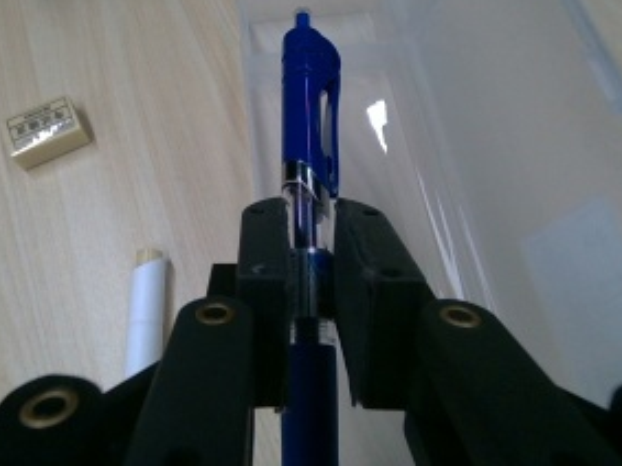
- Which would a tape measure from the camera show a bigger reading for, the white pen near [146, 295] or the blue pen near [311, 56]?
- the white pen
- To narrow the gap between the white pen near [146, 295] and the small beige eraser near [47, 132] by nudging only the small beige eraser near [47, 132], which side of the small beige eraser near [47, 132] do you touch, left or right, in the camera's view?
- left
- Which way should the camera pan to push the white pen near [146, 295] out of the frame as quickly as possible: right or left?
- right
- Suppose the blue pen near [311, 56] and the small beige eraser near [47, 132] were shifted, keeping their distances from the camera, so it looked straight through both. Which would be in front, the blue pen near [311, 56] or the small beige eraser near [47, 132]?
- the blue pen
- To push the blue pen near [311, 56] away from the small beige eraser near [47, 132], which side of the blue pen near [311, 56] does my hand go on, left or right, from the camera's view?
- left
